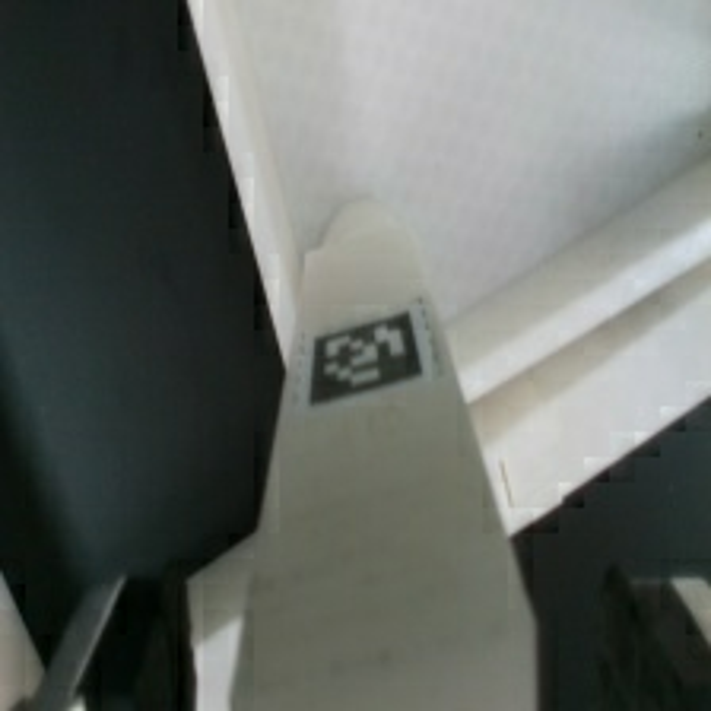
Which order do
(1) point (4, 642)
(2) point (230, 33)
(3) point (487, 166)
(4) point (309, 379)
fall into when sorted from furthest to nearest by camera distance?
(1) point (4, 642) → (3) point (487, 166) → (2) point (230, 33) → (4) point (309, 379)

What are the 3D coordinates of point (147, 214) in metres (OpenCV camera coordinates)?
(-0.072, -0.026, 0.171)

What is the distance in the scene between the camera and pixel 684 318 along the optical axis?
0.498 feet

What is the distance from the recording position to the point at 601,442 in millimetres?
159

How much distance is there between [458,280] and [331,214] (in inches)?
1.82

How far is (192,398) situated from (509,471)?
113 millimetres

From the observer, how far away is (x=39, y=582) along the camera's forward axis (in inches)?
7.79

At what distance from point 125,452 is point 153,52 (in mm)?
83

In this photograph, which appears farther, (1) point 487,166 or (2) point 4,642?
(2) point 4,642

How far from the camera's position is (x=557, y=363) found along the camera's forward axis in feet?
0.523

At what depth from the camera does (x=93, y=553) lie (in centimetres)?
19.6

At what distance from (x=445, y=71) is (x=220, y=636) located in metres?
0.129

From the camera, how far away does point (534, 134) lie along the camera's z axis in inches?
6.54

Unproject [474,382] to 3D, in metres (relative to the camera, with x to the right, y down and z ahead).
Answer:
(0.036, 0.006, 0.158)

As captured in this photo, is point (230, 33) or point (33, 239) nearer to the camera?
point (230, 33)

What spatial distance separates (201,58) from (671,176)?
0.515 ft

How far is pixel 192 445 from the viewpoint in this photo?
188 mm

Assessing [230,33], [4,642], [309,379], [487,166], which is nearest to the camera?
[309,379]

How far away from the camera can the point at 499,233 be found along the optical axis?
172mm

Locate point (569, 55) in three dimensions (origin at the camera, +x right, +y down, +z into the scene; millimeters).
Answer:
(67, -53, 162)

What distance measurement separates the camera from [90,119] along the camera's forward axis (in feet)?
0.540

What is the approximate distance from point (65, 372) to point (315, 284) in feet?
0.350

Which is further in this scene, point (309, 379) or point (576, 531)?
point (576, 531)
